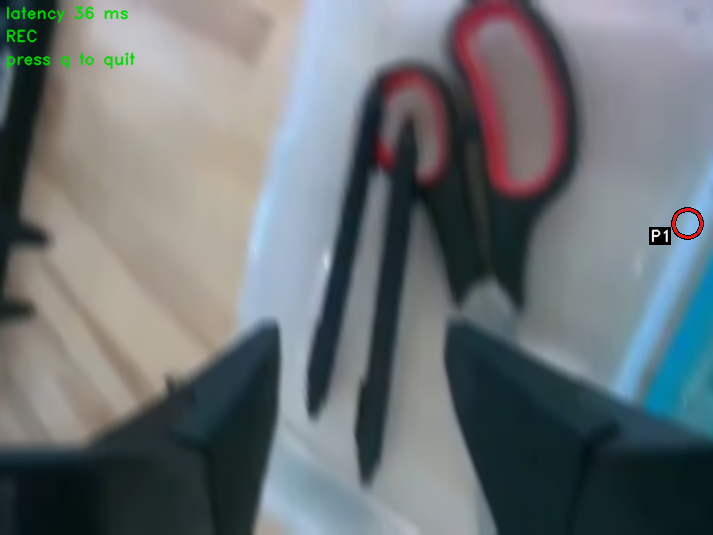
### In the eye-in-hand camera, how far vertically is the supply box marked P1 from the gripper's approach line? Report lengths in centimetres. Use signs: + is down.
-2.1

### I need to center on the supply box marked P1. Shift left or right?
right

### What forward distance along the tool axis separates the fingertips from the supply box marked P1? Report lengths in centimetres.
3.3

